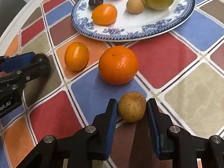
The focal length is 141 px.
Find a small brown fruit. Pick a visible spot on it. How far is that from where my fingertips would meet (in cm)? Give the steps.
Where the fingertips would meet: pixel (133, 103), depth ~ 12.9 cm
Small brown fruit: pixel (131, 107), depth ~ 10.7 cm
Ahead = object depth - fingertip depth = 10.7 - 12.9 = -2.2 cm
Right of the fingertips ~ -0.1 cm
Down from the fingertips ~ -0.3 cm
Distance = sqrt(ahead**2 + right**2 + down**2) = sqrt((-2.2)**2 + (-0.1)**2 + (-0.3)**2) = 2.2 cm
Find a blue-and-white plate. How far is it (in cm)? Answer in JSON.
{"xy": [175, 24], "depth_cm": 16.8}
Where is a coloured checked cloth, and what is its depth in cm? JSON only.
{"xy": [198, 101], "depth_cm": 12.7}
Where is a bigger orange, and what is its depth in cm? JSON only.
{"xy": [118, 65], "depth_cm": 12.8}
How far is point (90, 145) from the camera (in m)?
0.07
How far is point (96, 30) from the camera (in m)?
0.19
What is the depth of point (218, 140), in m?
0.06
